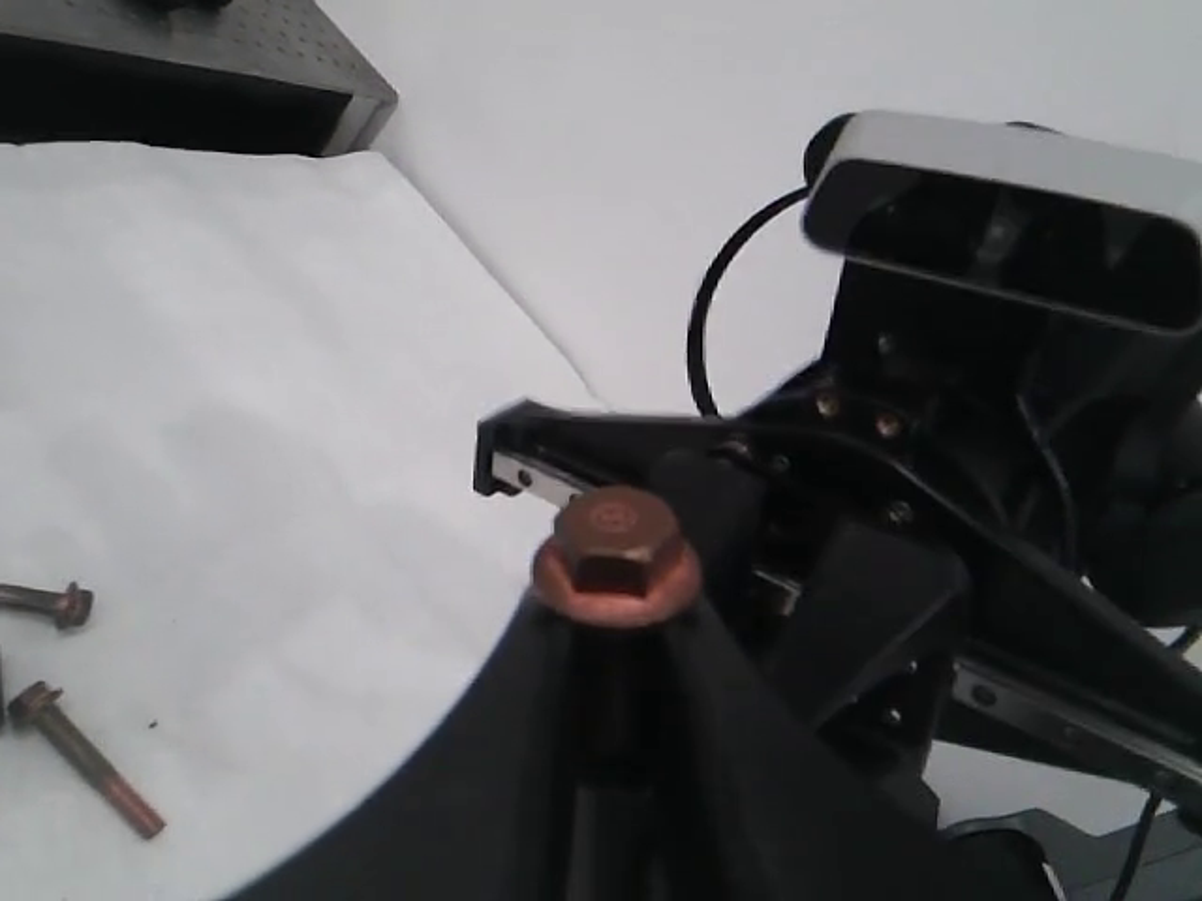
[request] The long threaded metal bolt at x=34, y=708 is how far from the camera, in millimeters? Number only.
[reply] 360
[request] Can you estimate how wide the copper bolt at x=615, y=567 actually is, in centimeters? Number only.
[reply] 1.7
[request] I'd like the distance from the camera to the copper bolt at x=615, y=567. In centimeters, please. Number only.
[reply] 10.0
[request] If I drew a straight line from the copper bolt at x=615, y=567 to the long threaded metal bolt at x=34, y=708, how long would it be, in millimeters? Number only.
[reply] 353
